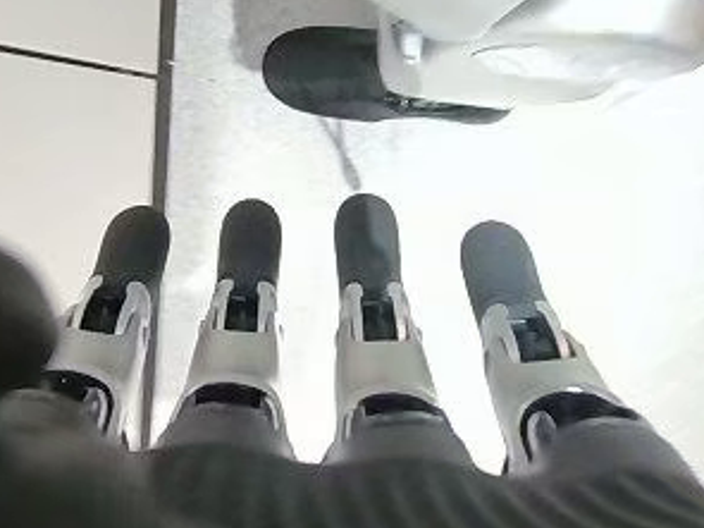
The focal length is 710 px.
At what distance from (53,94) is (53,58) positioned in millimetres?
18

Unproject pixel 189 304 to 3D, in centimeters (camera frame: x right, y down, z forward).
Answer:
(-12.9, 3.2, 55.6)

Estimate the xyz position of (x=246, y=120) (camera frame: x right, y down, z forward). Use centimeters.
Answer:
(-8.0, -11.0, 53.5)

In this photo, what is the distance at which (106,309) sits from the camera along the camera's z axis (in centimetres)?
10.4

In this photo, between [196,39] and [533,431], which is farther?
[196,39]

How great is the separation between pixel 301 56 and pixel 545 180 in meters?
0.191

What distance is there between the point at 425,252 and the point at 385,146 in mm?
83

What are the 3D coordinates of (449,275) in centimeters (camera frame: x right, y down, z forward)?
(7.0, 0.8, 54.1)

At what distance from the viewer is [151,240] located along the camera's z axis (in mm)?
127

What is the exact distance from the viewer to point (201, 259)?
552 millimetres

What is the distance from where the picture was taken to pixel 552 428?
9.1 cm

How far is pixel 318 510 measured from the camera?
2.62 inches

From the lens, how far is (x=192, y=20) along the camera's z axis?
0.521 metres

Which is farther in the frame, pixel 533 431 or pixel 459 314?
pixel 459 314

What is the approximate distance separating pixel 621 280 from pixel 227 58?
32.4 cm

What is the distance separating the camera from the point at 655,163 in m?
0.512

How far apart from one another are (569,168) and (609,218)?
0.144 feet

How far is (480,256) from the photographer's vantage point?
0.131m

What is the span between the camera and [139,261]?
0.120 m

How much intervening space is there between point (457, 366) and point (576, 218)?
13.6 cm
